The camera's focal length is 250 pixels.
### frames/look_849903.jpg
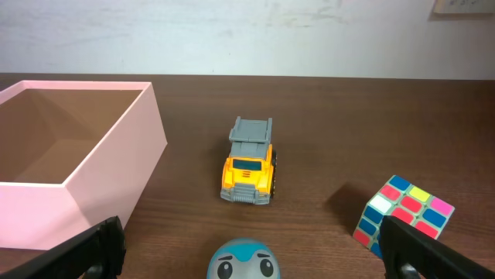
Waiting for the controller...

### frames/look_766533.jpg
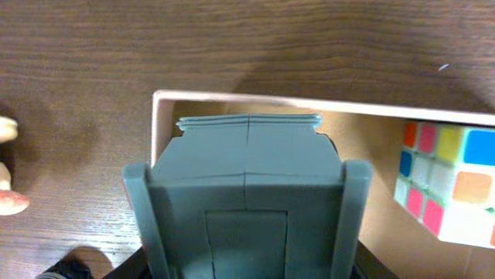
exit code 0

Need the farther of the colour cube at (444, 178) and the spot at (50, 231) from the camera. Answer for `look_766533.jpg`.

the spot at (50, 231)

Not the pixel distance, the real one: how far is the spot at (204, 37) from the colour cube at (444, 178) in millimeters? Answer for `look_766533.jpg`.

173 mm

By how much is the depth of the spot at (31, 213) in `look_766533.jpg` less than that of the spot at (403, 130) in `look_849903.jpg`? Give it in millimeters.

185 mm

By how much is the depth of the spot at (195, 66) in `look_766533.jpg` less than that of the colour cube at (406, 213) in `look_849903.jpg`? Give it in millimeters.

29 mm

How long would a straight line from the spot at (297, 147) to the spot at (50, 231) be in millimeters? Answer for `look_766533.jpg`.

274 mm

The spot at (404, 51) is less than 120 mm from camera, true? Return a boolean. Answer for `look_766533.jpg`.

false

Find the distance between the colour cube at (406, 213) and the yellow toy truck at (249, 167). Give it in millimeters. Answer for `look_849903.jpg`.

153 mm

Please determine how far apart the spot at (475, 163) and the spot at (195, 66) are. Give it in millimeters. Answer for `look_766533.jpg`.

177 mm

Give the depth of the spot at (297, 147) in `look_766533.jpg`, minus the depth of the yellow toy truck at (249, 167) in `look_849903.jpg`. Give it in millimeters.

-205 mm

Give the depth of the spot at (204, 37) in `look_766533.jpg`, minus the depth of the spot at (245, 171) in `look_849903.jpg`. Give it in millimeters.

-91 mm

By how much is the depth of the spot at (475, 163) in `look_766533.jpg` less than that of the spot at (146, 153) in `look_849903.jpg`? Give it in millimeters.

208 mm

